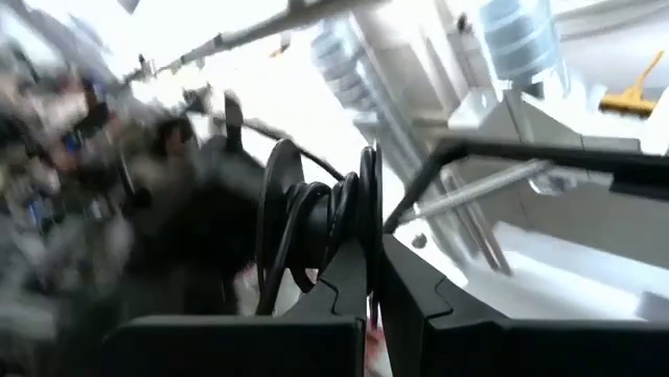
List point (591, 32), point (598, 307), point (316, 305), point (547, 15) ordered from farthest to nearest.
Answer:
point (598, 307) → point (591, 32) → point (547, 15) → point (316, 305)

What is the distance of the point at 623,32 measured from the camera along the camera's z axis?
5.189 feet

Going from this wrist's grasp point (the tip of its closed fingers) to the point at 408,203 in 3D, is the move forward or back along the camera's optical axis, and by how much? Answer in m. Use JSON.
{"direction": "forward", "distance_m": 0.610}

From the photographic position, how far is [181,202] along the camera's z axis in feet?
0.604

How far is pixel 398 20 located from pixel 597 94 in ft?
4.571

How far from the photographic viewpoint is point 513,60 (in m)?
1.510

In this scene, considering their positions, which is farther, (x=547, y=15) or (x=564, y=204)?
(x=564, y=204)

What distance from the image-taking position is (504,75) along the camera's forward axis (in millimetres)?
1598

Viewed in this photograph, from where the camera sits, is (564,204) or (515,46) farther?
(564,204)

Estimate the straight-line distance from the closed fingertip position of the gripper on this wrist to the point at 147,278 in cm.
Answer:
12.5

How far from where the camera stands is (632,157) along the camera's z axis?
501mm

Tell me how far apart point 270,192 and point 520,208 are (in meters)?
3.694

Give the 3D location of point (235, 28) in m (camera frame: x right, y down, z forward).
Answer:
(-0.770, -1.238, 2.567)

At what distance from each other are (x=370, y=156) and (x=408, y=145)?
3.290 m

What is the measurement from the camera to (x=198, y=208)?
0.588ft

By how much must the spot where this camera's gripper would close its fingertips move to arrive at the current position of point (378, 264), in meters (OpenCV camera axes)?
(0.001, 0.000, -0.020)

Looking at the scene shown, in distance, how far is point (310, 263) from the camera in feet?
0.389

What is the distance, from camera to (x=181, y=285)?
0.559 ft

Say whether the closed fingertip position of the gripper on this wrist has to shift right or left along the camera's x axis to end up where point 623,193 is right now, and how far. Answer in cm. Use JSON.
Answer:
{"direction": "right", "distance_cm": 43.1}

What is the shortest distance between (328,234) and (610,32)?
215.2 cm

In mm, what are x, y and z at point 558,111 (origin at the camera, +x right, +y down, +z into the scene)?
(1088, -390, 1643)

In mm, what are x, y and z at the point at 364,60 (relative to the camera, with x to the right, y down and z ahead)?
(230, -1088, 2808)

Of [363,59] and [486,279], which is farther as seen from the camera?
[486,279]

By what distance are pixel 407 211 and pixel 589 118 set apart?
4.690ft

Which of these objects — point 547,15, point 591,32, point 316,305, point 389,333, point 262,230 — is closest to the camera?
point 316,305

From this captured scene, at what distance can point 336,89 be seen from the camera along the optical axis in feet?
9.904

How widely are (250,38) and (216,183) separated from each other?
8.637 ft
